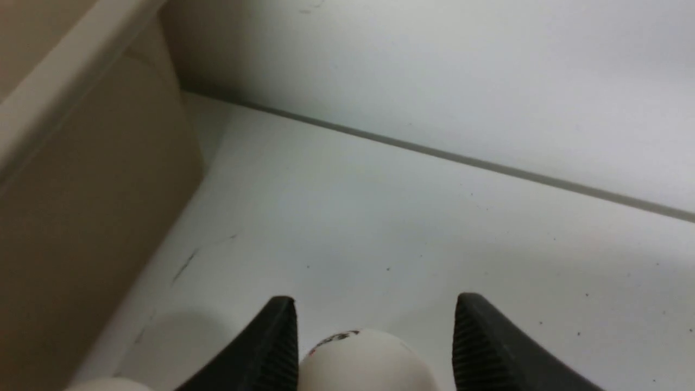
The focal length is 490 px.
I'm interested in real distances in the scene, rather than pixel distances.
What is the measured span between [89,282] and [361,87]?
11.7 cm

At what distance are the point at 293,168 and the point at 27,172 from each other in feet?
0.325

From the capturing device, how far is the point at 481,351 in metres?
0.095

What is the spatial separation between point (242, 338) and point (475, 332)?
4.5 cm

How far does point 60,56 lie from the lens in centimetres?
11.2

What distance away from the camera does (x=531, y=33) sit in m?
0.140

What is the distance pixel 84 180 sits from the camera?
0.437 feet

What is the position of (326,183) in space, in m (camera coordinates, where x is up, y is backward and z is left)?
(0.008, -0.193, 0.012)

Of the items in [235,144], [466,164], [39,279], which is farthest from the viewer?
[235,144]

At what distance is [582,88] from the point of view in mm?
148

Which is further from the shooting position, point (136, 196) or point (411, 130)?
point (411, 130)

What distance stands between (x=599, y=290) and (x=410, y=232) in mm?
62

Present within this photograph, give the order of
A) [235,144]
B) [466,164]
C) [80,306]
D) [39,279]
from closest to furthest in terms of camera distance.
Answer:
[39,279]
[80,306]
[466,164]
[235,144]

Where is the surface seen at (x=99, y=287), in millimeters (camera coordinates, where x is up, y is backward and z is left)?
(-27, -159, 83)

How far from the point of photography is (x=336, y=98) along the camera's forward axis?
0.203m

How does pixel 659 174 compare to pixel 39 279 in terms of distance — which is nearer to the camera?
pixel 39 279

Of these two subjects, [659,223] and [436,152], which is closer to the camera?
[659,223]

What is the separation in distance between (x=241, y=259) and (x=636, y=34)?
14.2 centimetres

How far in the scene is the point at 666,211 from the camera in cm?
16.5

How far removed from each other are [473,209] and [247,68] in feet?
0.361

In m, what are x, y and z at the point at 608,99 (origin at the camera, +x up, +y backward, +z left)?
(0.031, -0.148, -0.075)

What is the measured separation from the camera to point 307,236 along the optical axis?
0.598 feet

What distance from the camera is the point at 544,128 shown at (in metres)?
0.171
